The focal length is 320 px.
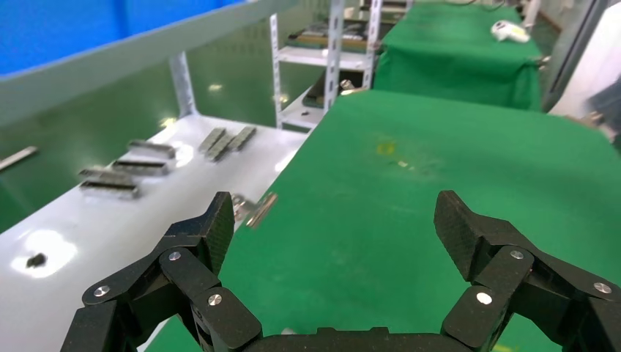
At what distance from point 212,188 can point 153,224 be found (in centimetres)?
14.4

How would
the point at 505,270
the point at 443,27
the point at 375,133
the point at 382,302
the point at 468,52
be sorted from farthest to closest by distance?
the point at 443,27 → the point at 468,52 → the point at 375,133 → the point at 382,302 → the point at 505,270

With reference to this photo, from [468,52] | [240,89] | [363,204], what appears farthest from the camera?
[240,89]

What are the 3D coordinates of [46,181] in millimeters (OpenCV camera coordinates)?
(-1694, 10, 2019)

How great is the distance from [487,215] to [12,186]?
2.607 meters

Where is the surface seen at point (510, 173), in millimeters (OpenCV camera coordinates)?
(362, -12, 573)

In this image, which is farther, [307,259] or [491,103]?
[491,103]

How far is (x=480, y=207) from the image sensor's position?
500 millimetres

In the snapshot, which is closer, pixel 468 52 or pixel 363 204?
pixel 363 204

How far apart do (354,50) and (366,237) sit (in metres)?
1.322

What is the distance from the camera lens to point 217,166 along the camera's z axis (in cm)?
78.1

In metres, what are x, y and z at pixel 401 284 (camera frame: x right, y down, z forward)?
(0.110, 0.126, 0.386)

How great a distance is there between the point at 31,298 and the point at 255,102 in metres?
2.329

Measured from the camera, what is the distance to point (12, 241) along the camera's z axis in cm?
59.3

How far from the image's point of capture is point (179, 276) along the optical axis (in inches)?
3.87

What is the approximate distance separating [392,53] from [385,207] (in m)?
0.995

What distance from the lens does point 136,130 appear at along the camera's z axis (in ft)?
8.300

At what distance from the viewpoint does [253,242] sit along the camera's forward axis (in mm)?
436

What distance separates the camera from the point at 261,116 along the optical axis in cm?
246.5

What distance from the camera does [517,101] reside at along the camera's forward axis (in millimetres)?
1239

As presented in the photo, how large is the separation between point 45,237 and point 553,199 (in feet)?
2.992

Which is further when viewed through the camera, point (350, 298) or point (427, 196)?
point (427, 196)

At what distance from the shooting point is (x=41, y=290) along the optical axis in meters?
0.511
